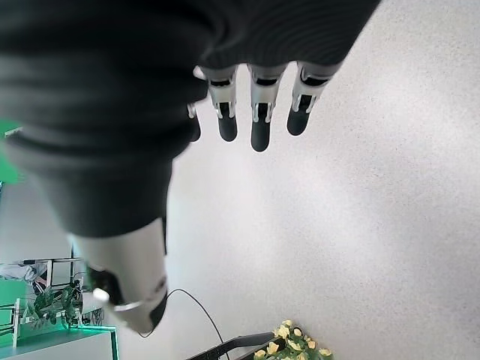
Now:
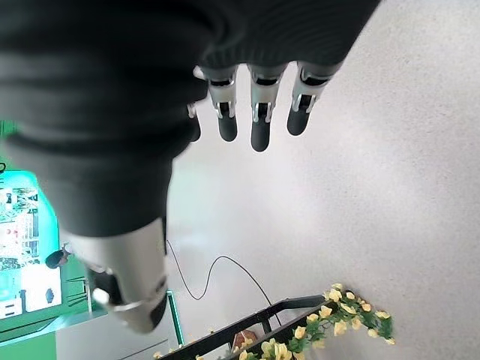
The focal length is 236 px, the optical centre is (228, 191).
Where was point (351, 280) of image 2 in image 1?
[300, 317]
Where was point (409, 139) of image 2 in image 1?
[351, 192]
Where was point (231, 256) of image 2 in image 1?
[187, 289]
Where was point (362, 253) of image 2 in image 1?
[310, 290]
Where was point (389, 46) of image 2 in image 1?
[338, 116]
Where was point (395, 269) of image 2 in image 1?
[337, 307]
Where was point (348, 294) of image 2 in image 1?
[295, 331]
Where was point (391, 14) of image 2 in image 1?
[341, 92]
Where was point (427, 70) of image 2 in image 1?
[365, 139]
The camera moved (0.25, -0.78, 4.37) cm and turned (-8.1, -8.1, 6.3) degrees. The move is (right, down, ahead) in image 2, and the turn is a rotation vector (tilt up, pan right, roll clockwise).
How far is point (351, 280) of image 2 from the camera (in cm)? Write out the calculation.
Match in image 1: (300, 317)
Lens distortion: small
Corrected for the turn = (300, 317) rotated by (8.1, 8.1, -6.3) degrees = (344, 272)
Shift in y = 272 - 280 = -8 px, too small to triangulate
Depth by eye ≈ 68.0 cm
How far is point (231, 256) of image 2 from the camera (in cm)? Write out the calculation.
Match in image 1: (187, 289)
Lens distortion: small
Corrected for the turn = (187, 289) rotated by (8.1, 8.1, -6.3) degrees = (230, 253)
Shift in y = 253 - 256 = -3 px, too small to triangulate
Depth by eye ≈ 123.6 cm
